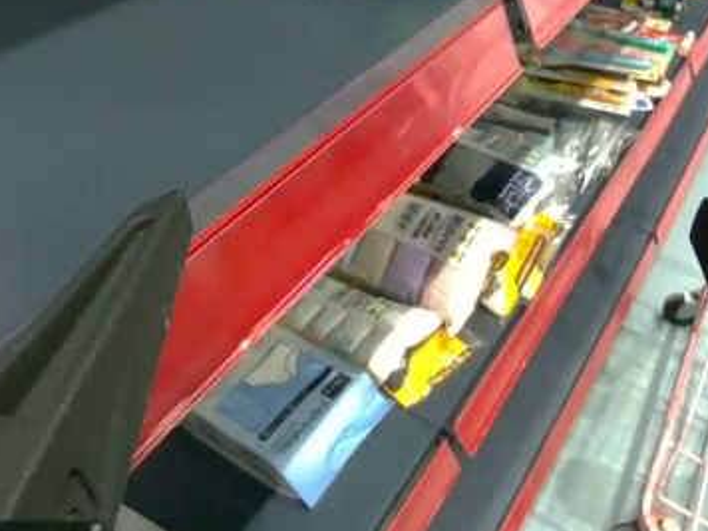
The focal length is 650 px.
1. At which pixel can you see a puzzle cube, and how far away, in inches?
No puzzle cube in this image.
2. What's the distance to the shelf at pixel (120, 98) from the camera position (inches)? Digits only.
10.0
